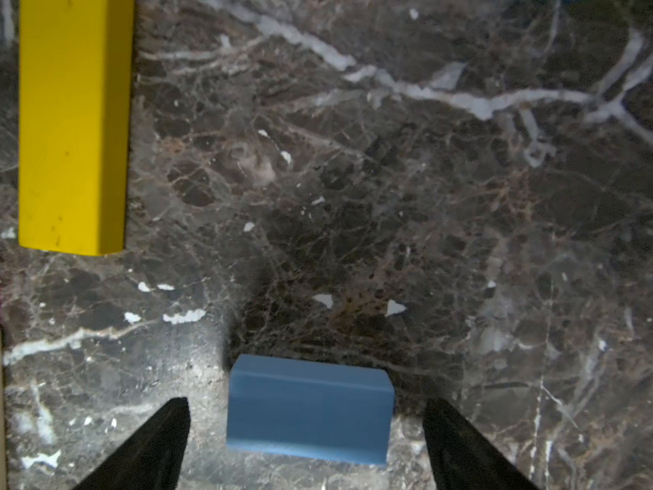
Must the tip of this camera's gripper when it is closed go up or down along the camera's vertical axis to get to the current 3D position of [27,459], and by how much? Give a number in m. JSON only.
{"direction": "down", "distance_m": 0.037}

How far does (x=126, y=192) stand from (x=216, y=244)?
0.04 metres

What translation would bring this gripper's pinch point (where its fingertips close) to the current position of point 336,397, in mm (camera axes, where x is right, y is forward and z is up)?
(10, 4, 2)

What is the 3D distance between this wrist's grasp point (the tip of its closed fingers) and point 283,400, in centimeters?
0.9

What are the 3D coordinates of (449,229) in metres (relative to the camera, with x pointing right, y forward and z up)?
(0.047, 0.112, 0.005)

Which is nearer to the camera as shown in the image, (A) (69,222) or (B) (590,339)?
(A) (69,222)

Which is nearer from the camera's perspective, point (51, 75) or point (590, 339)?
point (51, 75)

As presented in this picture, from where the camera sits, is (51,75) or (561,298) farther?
(561,298)

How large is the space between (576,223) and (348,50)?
0.349 feet

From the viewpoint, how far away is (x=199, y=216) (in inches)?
4.20

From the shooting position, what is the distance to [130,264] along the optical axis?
0.11m

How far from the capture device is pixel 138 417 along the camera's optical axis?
0.365ft

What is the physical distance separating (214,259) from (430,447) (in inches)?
3.91

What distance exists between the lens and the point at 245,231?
0.11 metres

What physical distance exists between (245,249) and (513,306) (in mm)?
109

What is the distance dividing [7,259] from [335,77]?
15.1cm

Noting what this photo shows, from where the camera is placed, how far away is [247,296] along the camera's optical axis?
0.11 metres

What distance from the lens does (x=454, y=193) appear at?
0.11 metres

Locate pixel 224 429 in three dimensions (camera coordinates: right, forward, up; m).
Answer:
(-0.044, 0.113, -0.074)

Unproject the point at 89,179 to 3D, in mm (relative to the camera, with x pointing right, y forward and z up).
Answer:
(-83, 90, 21)

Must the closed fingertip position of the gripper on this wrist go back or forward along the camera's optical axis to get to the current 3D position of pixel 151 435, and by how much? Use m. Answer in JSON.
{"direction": "back", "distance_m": 0.025}

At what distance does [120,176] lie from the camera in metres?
0.10

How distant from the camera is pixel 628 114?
0.11 metres

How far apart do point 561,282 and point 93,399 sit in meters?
0.20

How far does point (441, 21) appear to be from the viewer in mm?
106
